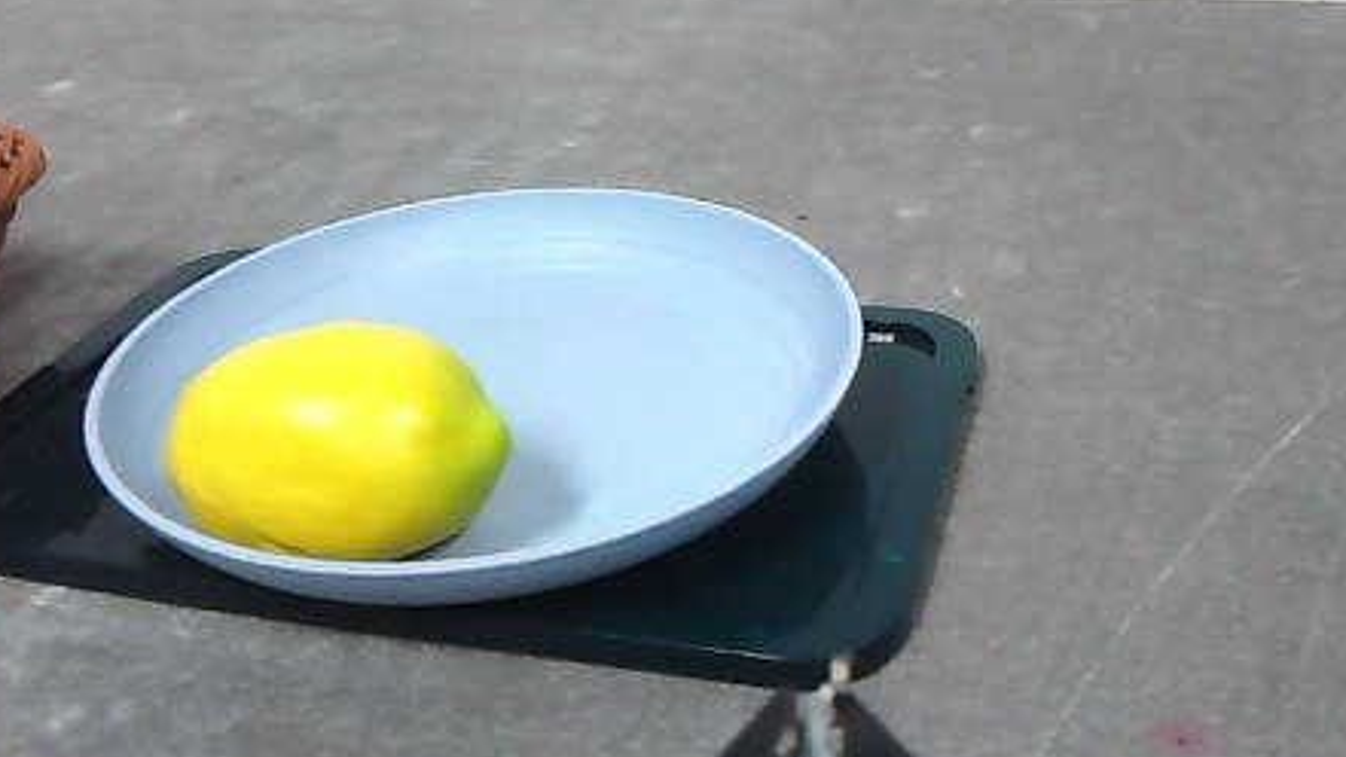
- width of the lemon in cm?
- 7.6cm
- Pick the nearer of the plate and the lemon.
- The lemon
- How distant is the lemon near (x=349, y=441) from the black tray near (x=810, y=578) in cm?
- 10.8cm
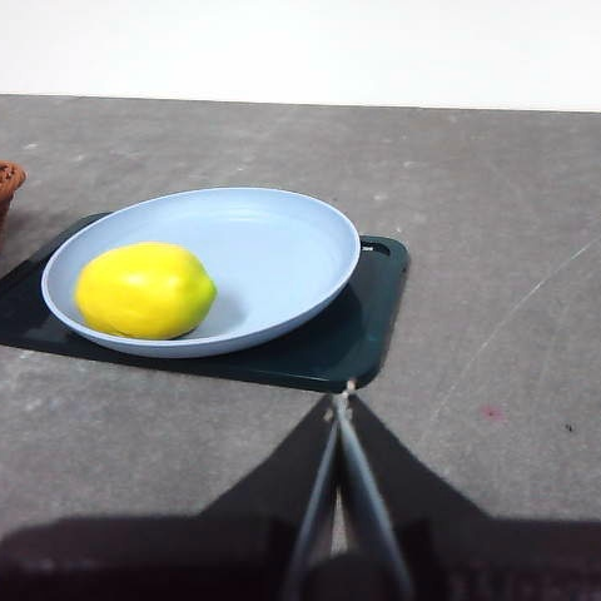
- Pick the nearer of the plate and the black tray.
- The black tray
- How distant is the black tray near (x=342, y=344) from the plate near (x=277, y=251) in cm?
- 11.0cm
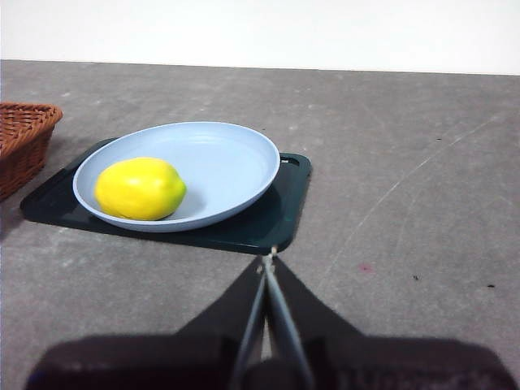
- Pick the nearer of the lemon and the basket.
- The lemon
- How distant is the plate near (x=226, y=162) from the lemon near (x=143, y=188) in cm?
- 12.5cm
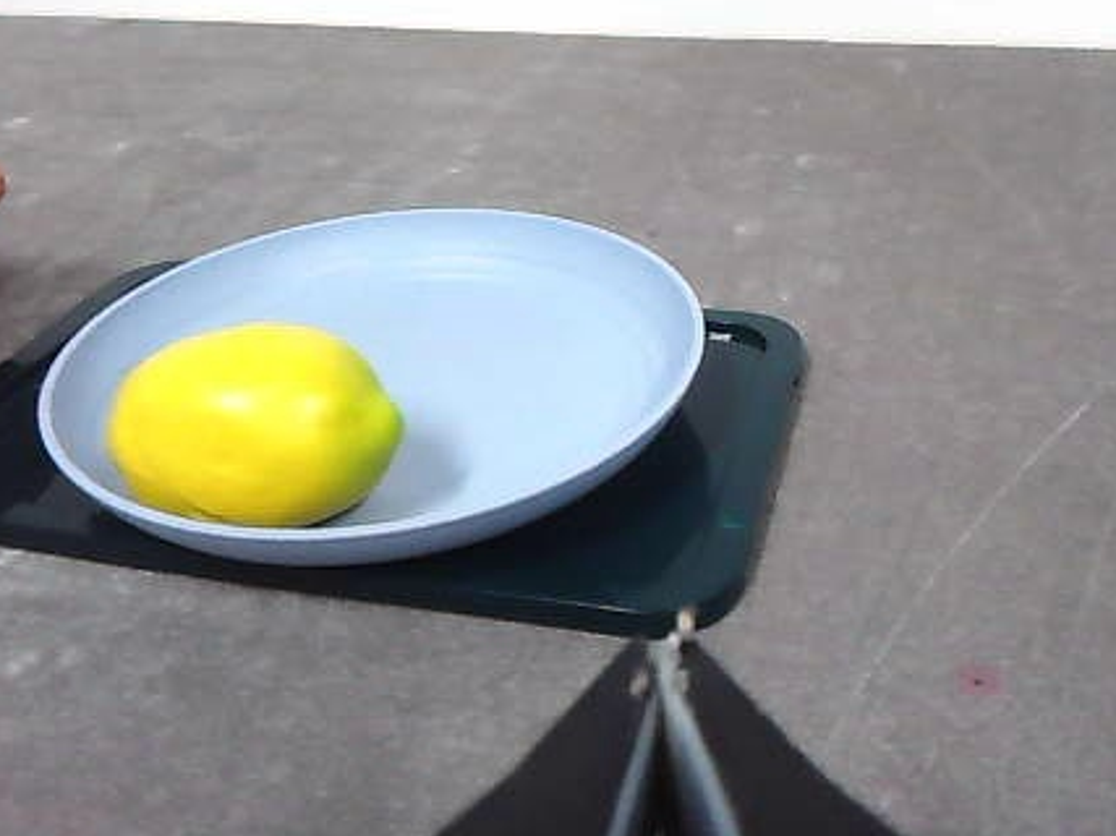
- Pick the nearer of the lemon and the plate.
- The lemon
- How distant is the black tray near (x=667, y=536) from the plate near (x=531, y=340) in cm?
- 11.0cm
